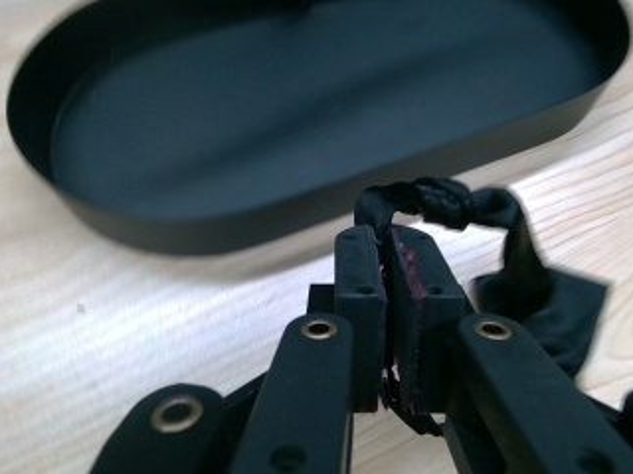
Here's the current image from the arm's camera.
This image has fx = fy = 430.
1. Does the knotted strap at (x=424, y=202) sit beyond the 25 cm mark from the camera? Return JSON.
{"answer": false}
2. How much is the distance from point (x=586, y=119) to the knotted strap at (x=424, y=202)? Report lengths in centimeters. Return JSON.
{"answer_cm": 14.3}
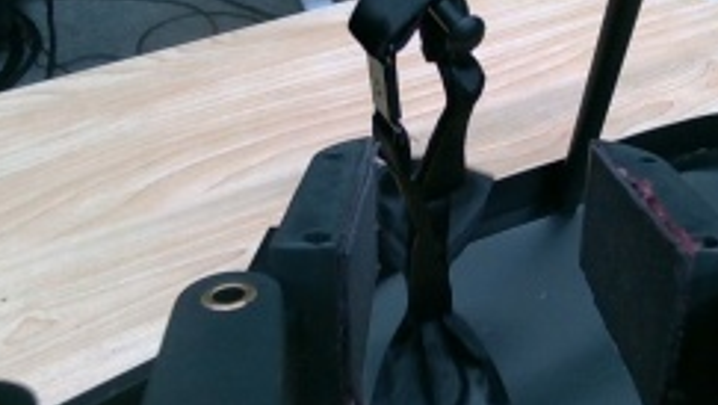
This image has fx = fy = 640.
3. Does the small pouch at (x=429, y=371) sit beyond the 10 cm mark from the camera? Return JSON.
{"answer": true}
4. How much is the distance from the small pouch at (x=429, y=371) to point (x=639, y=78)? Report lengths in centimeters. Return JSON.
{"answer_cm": 25.6}
